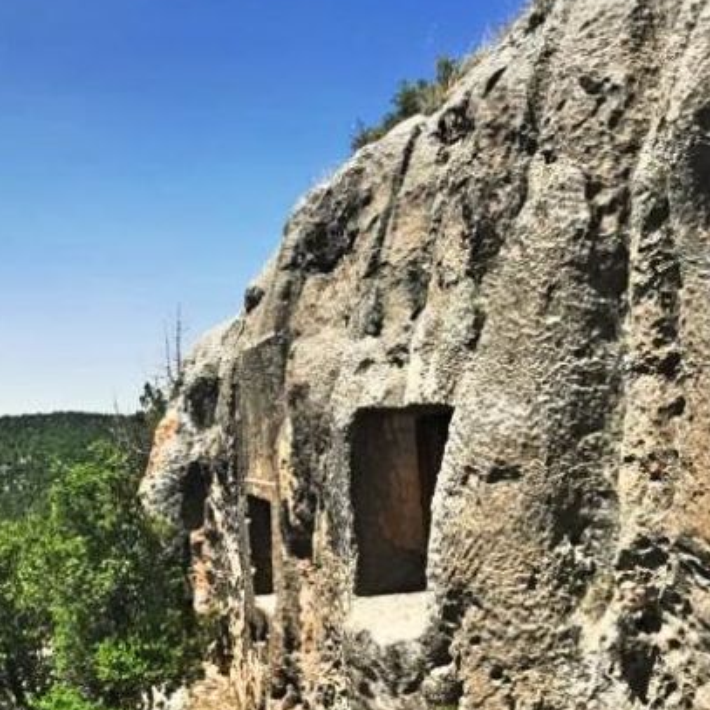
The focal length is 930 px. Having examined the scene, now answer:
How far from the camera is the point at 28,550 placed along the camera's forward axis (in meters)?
11.9

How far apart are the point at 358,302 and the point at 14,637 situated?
6321 mm

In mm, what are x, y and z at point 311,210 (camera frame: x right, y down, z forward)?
(-528, -1747, 11271)

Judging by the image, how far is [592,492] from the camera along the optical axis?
549 centimetres

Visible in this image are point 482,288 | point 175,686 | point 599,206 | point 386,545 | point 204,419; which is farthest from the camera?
point 204,419

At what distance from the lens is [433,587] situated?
21.3ft

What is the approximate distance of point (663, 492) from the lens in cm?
503

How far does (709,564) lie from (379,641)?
126 inches

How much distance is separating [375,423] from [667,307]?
145 inches

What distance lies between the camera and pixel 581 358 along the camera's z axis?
5.51 meters

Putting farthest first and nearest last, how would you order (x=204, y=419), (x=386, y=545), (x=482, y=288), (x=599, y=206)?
(x=204, y=419) → (x=386, y=545) → (x=482, y=288) → (x=599, y=206)

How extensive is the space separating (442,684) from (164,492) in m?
10.5

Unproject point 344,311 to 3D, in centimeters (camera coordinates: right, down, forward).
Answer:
(-11, -46, 991)

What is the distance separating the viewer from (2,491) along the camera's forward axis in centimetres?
5231

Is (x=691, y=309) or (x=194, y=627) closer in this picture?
(x=691, y=309)

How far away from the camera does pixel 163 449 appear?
17.3 meters

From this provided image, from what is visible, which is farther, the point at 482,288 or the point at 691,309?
the point at 482,288

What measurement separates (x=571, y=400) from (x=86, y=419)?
71.3m

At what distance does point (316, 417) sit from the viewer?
9.62 metres

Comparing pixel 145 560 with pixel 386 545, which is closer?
pixel 386 545

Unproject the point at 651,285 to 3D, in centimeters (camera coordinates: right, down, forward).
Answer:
(163, -38, 516)

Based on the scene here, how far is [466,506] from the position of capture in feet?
20.3

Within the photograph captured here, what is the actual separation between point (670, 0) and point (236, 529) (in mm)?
9891
